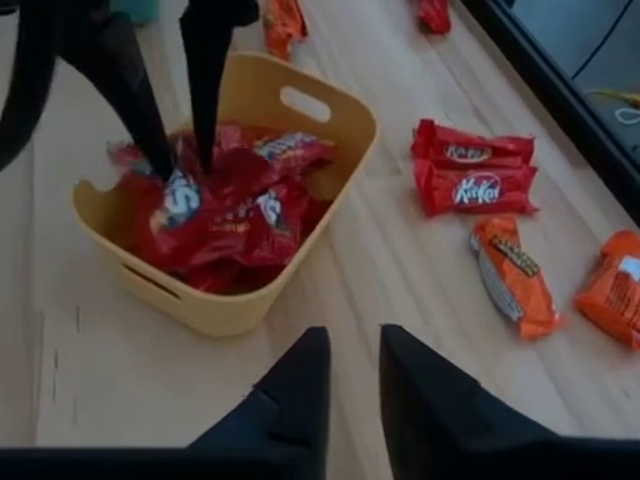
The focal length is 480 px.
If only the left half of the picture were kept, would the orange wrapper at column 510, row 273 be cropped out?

Yes.

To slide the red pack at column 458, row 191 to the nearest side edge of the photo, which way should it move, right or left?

Right.

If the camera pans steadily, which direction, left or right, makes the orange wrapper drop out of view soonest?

Left.

